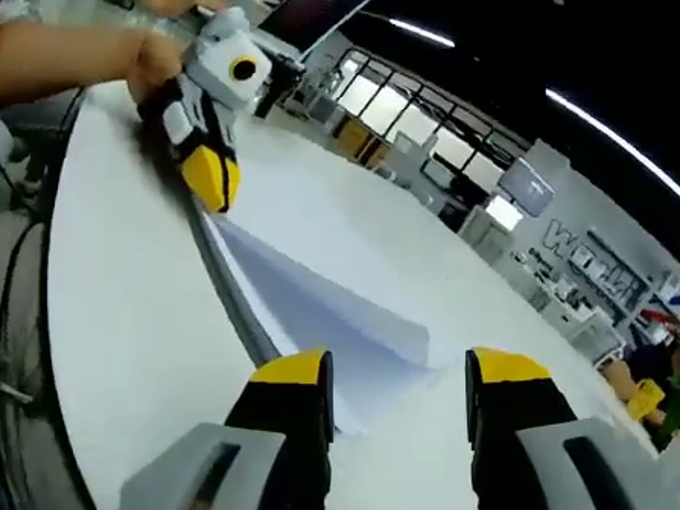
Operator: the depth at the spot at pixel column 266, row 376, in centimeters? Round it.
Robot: about 9 cm
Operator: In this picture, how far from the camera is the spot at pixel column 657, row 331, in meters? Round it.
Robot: about 2.89 m
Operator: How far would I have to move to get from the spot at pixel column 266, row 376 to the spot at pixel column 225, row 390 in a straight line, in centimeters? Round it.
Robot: about 7 cm
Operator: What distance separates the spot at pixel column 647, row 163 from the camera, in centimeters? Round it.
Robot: about 211 cm
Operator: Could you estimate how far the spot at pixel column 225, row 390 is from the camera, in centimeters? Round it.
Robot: about 15 cm
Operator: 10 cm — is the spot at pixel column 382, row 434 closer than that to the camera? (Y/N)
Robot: N
